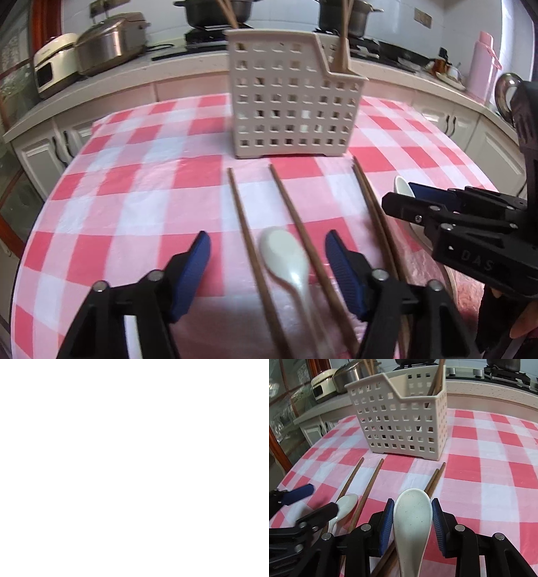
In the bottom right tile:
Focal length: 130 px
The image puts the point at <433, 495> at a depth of 17.0cm.
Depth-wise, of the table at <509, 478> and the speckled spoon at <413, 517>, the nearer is the speckled spoon.
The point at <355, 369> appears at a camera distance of 59.5cm.
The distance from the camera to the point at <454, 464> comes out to 20.2cm.
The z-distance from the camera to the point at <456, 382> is 30.7cm.
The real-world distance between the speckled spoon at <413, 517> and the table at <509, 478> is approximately 16.0cm.
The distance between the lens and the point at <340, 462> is 27.8cm.
